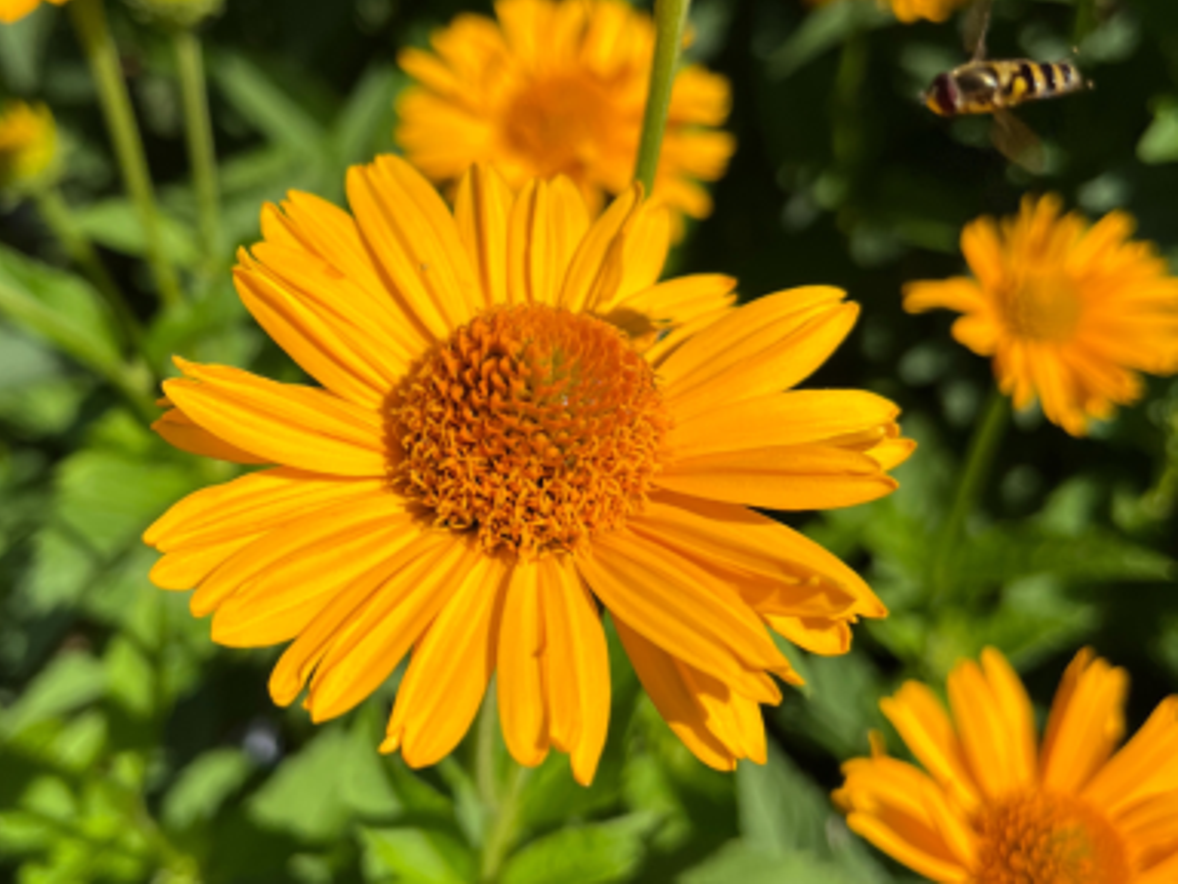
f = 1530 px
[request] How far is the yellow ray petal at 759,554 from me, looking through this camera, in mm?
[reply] 126 millimetres
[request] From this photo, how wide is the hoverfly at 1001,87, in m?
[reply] 0.018 metres
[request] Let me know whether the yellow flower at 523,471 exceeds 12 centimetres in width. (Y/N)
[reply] N
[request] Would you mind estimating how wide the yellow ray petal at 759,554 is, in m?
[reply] 0.007 metres
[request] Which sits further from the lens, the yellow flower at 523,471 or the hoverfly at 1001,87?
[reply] the hoverfly
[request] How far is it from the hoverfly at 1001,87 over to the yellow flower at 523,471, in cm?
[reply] 7.0 centimetres
